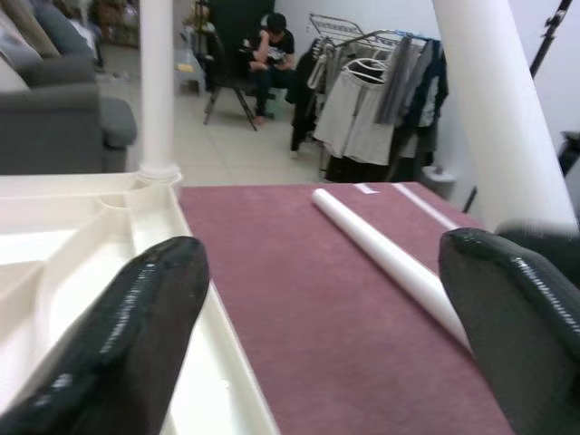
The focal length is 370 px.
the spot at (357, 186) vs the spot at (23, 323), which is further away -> the spot at (357, 186)
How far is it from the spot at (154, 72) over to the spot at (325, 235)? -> 28.6 cm
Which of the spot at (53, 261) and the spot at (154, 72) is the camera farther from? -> the spot at (154, 72)
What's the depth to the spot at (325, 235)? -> 50.3 cm
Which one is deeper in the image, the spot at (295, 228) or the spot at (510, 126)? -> the spot at (295, 228)
